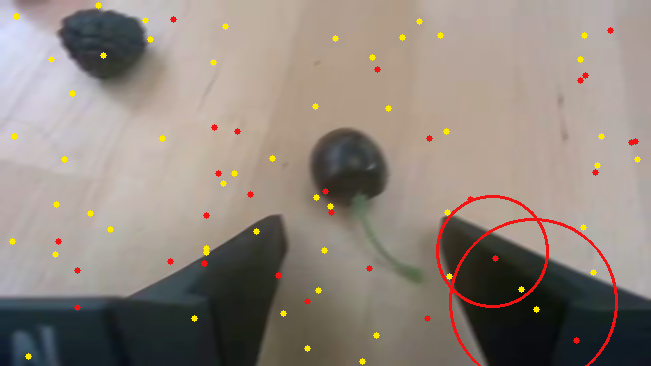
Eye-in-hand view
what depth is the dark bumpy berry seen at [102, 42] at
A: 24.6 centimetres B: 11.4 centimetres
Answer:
B: 11.4 centimetres
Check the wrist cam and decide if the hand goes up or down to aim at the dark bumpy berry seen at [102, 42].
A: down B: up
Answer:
B: up
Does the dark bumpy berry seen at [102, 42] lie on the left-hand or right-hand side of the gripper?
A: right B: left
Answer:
B: left
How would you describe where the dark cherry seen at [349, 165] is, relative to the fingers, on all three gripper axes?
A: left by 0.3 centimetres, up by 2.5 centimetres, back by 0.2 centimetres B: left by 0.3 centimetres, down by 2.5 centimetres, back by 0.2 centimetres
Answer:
A: left by 0.3 centimetres, up by 2.5 centimetres, back by 0.2 centimetres
